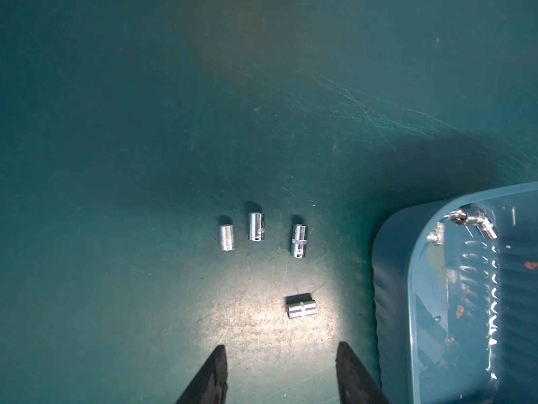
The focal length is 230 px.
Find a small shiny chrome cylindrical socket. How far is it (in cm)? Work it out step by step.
Location: (300, 232)
Edges: (298, 258), (300, 224)
Size in the image = sqrt((300 - 298)^2 + (258 - 224)^2) = 34 px
True size ≈ 2.7 cm
Depth = focal length * true size / size in the image = 230 * 2.7 / 34 = 18.3 cm
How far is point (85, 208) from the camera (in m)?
0.163
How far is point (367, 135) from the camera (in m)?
0.196
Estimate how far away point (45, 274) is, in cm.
16.3
